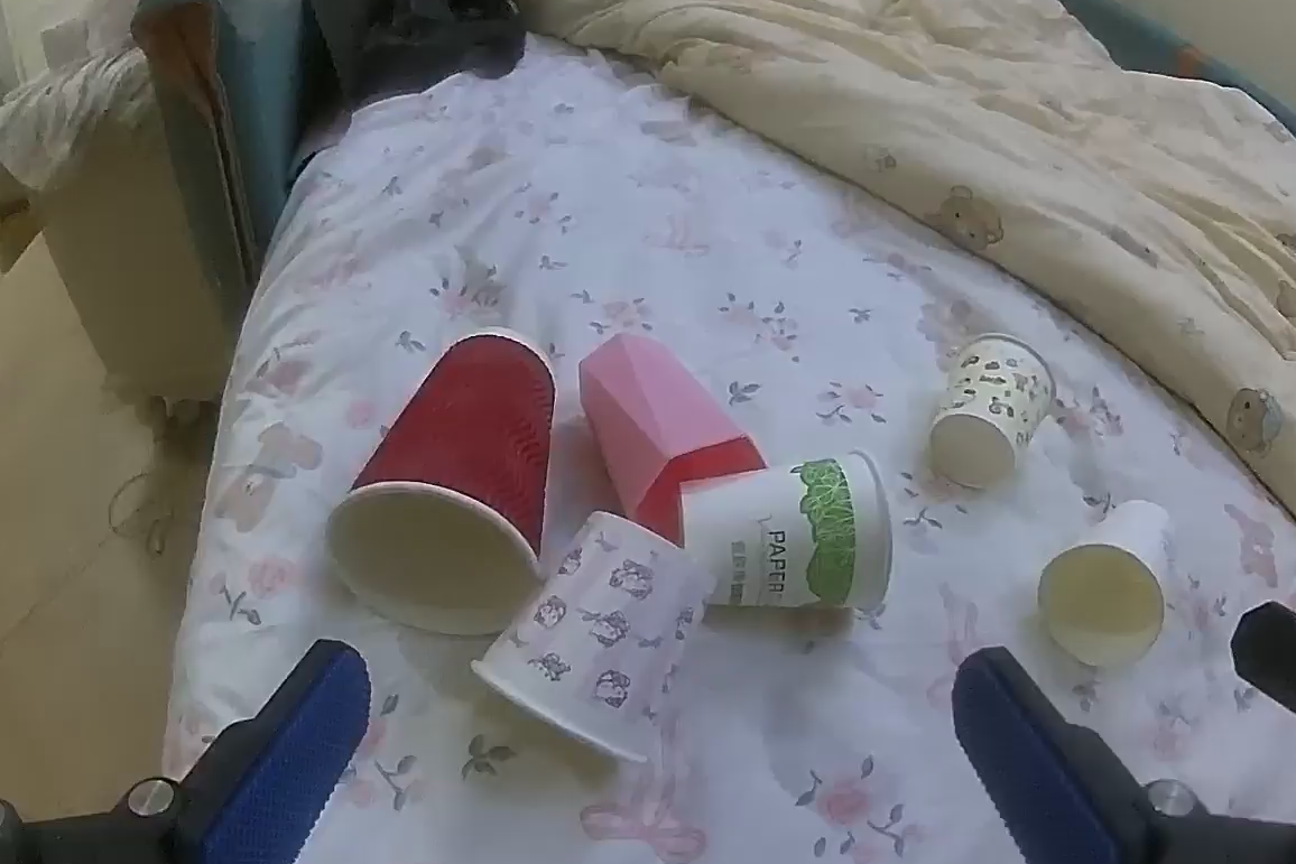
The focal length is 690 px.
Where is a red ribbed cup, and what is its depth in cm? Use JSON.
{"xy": [454, 496], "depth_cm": 23.1}
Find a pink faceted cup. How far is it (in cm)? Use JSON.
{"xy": [667, 429], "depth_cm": 29.2}
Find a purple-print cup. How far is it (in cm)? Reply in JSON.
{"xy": [594, 637], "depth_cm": 21.6}
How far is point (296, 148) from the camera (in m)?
0.474
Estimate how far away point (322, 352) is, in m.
0.358
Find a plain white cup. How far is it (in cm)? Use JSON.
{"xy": [1104, 586], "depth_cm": 28.6}
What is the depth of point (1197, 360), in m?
0.405
